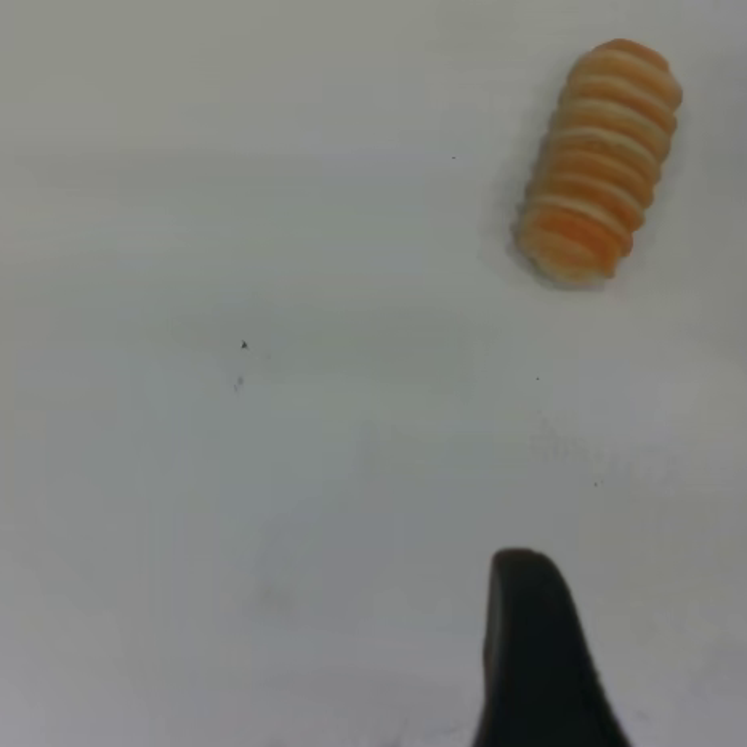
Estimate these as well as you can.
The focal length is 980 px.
Estimate the camera's range to the bread. [inches]
Answer: 20.4 inches.
How long is the bread at its longest point? [inches]
Answer: 5.5 inches.
will need to grip the bread, how wide is it
[inches]
Answer: 2.4 inches.
